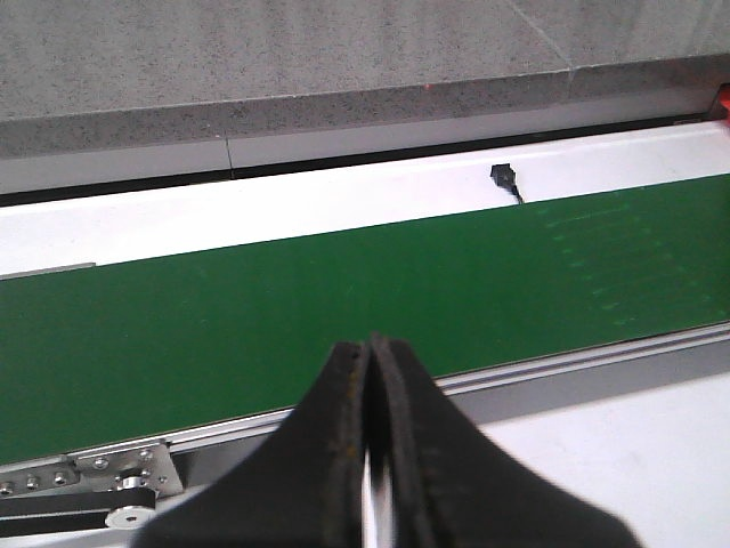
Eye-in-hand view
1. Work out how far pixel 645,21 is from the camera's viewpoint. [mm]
692 millimetres
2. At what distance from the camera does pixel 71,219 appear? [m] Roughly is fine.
0.56 metres
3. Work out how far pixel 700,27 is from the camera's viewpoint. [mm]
678 millimetres
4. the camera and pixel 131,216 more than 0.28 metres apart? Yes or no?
Yes
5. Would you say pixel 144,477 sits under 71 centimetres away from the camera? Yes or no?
Yes
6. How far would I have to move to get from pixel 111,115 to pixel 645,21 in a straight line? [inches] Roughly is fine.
25 inches
